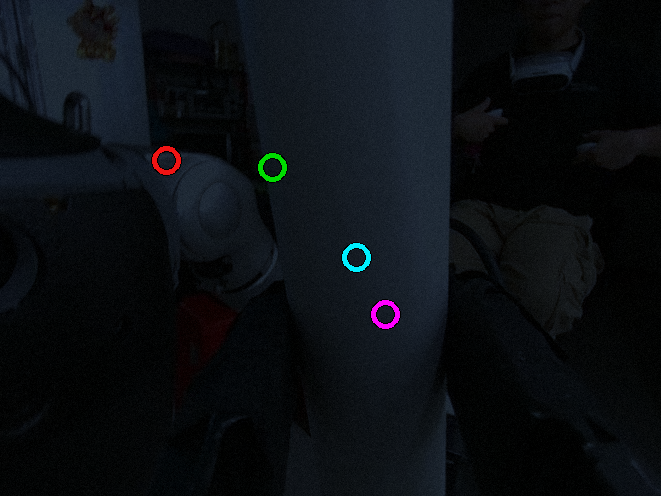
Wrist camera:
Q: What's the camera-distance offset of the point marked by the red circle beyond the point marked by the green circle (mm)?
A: 178
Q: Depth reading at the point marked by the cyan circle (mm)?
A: 71
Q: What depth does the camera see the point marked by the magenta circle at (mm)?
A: 74
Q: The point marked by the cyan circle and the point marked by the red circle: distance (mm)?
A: 215
